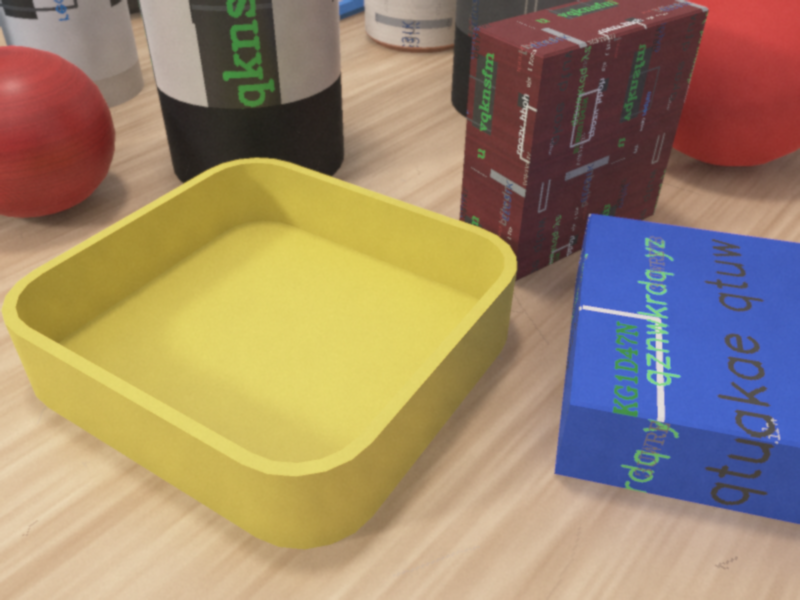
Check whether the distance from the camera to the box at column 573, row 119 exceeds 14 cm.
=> Yes
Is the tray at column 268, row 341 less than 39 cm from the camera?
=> Yes
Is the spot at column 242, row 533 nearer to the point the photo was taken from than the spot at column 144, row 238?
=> Yes
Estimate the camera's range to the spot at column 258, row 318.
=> 23.8 cm
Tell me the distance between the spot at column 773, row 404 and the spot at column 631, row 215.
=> 12.2 cm
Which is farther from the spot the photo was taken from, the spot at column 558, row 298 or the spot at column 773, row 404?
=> The spot at column 558, row 298
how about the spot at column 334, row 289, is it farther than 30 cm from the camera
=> No
